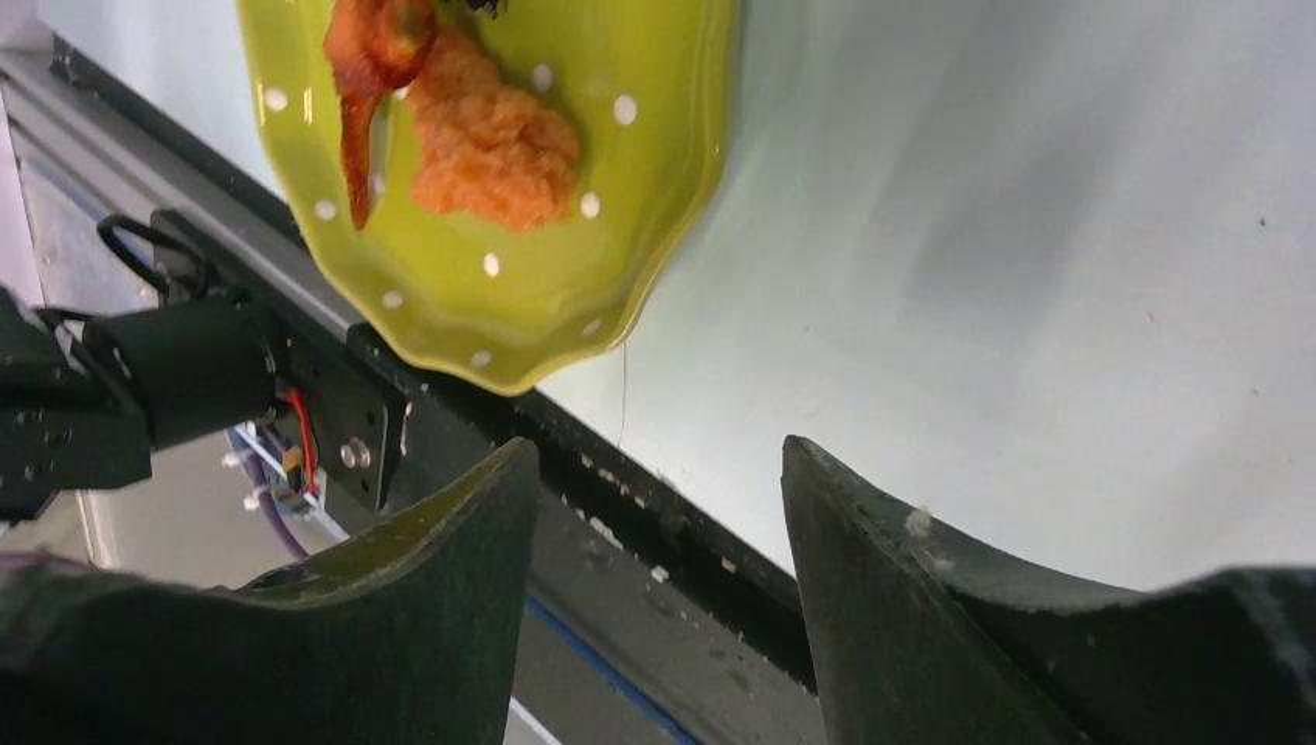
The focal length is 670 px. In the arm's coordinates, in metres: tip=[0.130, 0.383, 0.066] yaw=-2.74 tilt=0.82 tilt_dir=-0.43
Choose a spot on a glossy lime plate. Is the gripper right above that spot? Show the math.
Glossy lime plate: pixel (491, 303)
Spot straight below the gripper: (766, 392)
Error right in the picture ≈ -0.098 m
Error up in the picture ≈ 0.015 m
Picture right, in the arm's axes = (cos(yaw), sin(yaw)) = (cos(-2.74), sin(-2.74)) = (-0.920, -0.391)
Picture up, in the arm's axes = (-sin(yaw), cos(yaw)) = (0.391, -0.920)
Move = error right × picture right + error up × picture up = -0.098 × (-0.920, -0.391) + 0.015 × (0.391, -0.920) = (0.096, 0.025) m
Goal = tip + move = (0.130, 0.383) + (0.096, 0.025) = (0.226, 0.408) m
Length of the move = √(0.096² + 0.025²) = 0.099 m
Lined up (within 0.02 m)? 0.099 ≥ 0.02, so no
